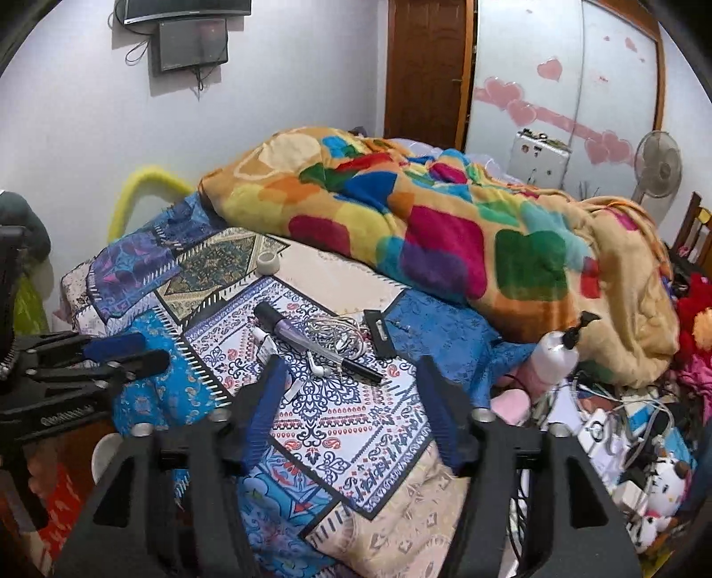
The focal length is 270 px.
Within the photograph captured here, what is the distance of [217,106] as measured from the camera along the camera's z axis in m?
1.08

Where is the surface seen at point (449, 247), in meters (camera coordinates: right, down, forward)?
(0.162, -0.074, 0.411)

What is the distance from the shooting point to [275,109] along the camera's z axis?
4.680 feet

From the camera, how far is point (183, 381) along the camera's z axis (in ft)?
0.93

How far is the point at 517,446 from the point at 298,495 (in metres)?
0.22

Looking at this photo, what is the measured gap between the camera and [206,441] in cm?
6.5

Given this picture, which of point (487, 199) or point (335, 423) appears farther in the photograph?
point (487, 199)

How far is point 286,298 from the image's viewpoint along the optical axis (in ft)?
1.27

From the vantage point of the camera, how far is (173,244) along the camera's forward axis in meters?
0.47

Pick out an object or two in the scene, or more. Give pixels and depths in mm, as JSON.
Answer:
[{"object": "dark-capped purple tube", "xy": [285, 327], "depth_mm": 322}, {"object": "bed", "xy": [147, 271], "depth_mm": 425}, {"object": "black pen", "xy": [361, 368], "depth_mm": 290}, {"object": "thick blanket", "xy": [445, 222], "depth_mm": 433}, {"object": "white pump bottle", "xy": [554, 356], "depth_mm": 288}]

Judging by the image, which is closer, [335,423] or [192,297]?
[335,423]

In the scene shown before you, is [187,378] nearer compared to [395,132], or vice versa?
[187,378]

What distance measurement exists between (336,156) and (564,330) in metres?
0.73

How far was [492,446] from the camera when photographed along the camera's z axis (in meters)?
0.06

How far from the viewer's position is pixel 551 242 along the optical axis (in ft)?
1.19

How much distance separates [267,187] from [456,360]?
0.54 metres

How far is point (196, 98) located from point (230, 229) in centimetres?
105.9

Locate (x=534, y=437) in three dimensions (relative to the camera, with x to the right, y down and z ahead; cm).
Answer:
(6.2, 4.7, 6.6)
